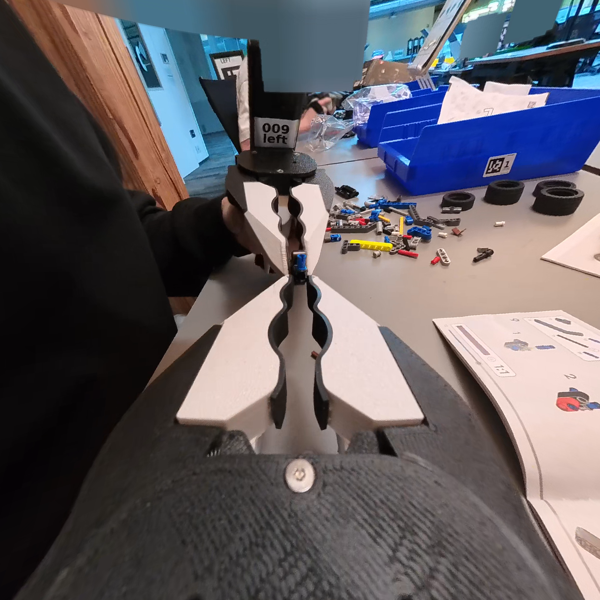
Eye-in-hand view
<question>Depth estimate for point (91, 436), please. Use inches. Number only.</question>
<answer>7.8</answer>
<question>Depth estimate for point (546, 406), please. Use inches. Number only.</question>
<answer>5.5</answer>
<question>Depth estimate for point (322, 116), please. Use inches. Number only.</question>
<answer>29.8</answer>
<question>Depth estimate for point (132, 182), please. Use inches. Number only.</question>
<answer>27.2</answer>
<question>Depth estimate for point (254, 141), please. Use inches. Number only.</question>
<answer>9.3</answer>
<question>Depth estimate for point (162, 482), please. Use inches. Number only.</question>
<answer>1.9</answer>
